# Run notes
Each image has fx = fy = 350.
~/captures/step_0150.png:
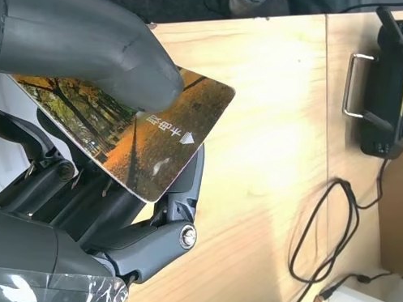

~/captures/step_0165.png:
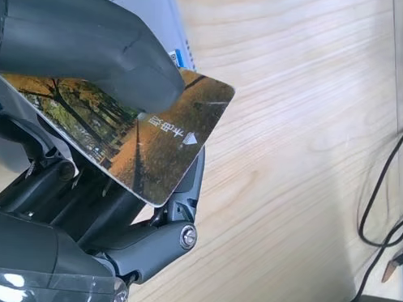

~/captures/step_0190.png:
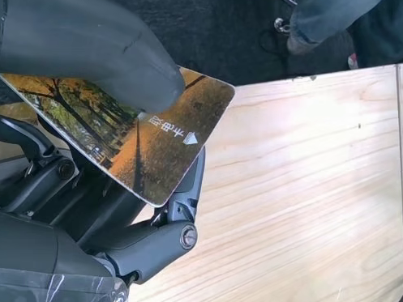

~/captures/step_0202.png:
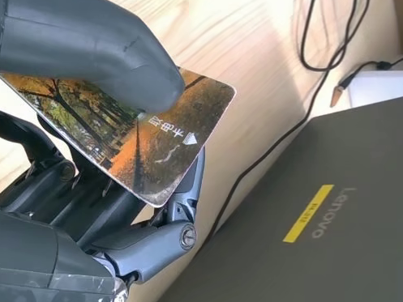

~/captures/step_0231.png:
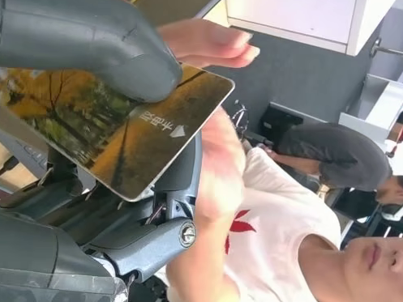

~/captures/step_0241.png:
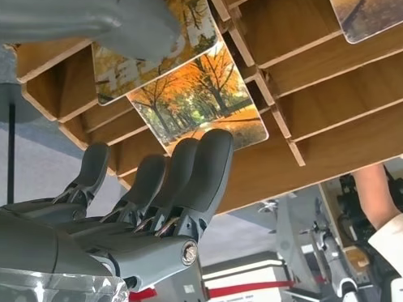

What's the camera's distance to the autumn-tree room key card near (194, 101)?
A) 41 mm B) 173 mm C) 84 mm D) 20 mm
B) 173 mm
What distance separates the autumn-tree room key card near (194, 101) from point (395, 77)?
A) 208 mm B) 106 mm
B) 106 mm
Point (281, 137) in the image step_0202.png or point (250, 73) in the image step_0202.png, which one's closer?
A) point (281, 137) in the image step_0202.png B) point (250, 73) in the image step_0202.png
B) point (250, 73) in the image step_0202.png
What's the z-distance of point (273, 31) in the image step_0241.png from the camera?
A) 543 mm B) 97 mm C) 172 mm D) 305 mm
C) 172 mm
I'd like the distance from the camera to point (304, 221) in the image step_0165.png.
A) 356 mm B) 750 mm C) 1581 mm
A) 356 mm
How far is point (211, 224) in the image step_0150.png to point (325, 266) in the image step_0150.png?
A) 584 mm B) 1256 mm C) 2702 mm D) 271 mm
D) 271 mm
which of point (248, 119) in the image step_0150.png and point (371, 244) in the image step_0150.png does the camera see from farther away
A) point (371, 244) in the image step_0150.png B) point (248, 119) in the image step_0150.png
A) point (371, 244) in the image step_0150.png
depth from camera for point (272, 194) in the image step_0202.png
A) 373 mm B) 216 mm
A) 373 mm
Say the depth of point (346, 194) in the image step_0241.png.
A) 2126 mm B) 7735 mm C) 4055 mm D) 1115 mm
A) 2126 mm
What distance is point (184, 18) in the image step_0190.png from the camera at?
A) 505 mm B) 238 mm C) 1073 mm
C) 1073 mm
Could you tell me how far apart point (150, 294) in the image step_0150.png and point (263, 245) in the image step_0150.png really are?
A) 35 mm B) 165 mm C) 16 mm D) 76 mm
B) 165 mm
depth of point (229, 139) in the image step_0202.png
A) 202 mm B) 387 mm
B) 387 mm
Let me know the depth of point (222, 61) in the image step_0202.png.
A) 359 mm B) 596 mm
A) 359 mm
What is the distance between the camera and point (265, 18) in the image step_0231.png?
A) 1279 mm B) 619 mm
B) 619 mm
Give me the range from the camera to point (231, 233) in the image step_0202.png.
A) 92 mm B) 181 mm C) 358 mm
C) 358 mm
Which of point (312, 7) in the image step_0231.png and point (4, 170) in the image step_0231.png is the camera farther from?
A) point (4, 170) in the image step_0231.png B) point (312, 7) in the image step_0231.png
B) point (312, 7) in the image step_0231.png
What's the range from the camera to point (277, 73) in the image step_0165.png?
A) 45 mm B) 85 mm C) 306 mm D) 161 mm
C) 306 mm
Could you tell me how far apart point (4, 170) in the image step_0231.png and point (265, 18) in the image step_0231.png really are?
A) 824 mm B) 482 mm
B) 482 mm
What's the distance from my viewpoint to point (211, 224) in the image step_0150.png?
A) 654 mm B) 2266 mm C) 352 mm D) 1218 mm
C) 352 mm
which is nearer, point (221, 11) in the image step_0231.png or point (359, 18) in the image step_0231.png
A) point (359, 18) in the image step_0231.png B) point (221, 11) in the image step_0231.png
A) point (359, 18) in the image step_0231.png
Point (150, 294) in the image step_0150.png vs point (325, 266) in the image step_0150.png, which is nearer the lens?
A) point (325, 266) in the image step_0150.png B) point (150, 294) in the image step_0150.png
B) point (150, 294) in the image step_0150.png
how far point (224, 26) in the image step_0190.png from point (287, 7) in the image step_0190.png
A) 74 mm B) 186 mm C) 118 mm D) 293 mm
D) 293 mm
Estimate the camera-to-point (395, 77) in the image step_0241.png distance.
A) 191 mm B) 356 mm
A) 191 mm
